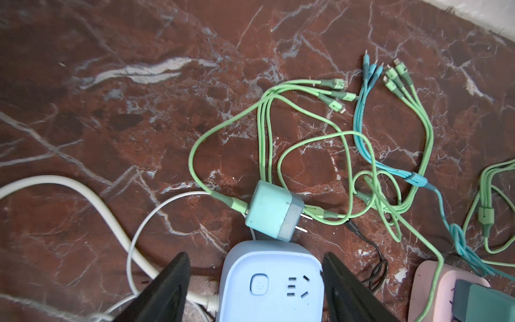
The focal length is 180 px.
Query: Turn the image a quarter turn anticlockwise: which of the loose teal plug or the blue socket is then nearer the left-hand edge?
Result: The loose teal plug
Query: If you scatter-plot the objects' pixel coordinates on matplotlib's default y-up axes without inverting them, which of the blue socket or the loose teal plug is plotted lower?
Result: The loose teal plug
